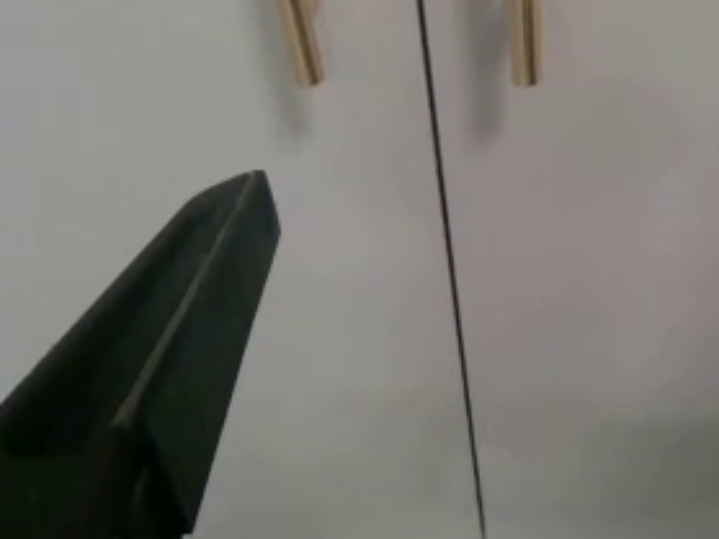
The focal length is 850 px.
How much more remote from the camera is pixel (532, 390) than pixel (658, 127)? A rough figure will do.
From the camera, pixel (532, 390) is more distant than pixel (658, 127) by 15 cm.
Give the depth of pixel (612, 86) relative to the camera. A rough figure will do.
The distance from the camera to pixel (612, 86) is 31 cm.
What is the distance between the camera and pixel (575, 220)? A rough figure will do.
Pixel (575, 220) is at a depth of 37 cm.
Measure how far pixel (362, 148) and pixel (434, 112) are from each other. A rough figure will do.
The segment joining pixel (362, 148) and pixel (434, 112) has a length of 4 cm.
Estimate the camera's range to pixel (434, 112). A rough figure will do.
Pixel (434, 112) appears at a camera distance of 34 cm.
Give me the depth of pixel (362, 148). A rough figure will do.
Seen from the camera, pixel (362, 148) lies at a depth of 36 cm.
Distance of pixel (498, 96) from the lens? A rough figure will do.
From where the picture was taken, pixel (498, 96) is about 33 cm away.
